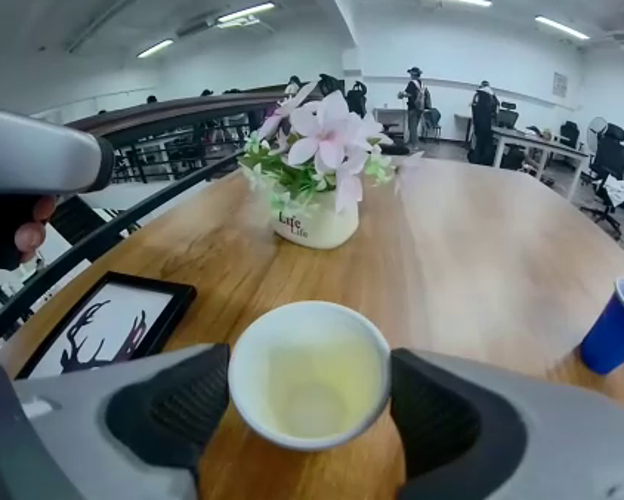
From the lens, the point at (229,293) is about 23.9 centimeters away.
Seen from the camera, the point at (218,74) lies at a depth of 442.5 centimeters.
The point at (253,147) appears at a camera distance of 22.8 centimeters.
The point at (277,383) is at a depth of 9.8 centimeters.
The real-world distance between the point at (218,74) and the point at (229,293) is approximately 650.8 centimeters.
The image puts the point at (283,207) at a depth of 21.5 centimeters.
